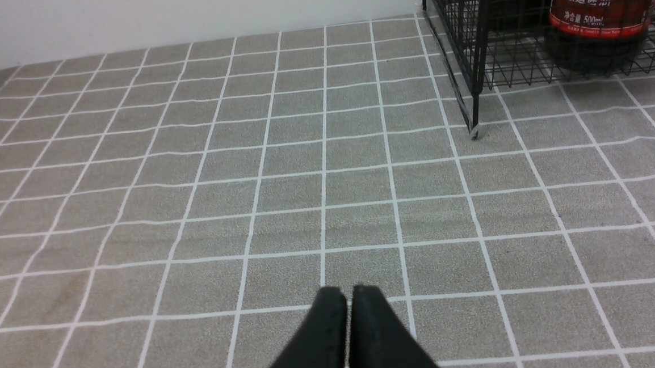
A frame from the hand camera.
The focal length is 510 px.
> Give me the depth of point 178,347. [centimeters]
27.4cm
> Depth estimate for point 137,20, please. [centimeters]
55.4cm
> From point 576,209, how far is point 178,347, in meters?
0.247m
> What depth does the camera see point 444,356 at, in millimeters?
251mm
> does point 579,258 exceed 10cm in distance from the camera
yep
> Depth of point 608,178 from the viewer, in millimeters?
330mm
